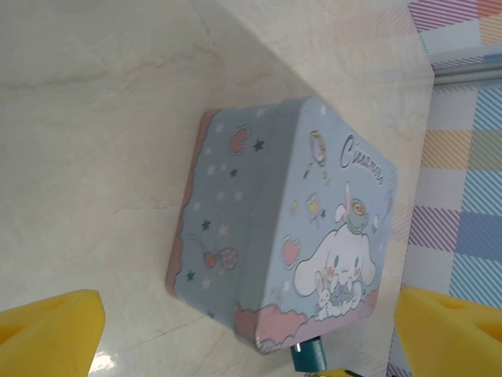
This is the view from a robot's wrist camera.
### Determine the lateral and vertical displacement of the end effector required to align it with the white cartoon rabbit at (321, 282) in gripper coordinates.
To line the gripper up with the white cartoon rabbit at (321, 282) in its own frame, it should move 4.4 centimetres to the right and 5.8 centimetres down.

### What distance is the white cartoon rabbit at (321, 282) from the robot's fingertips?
The Euclidean distance from the gripper fingertips to the white cartoon rabbit at (321, 282) is 10.3 centimetres.

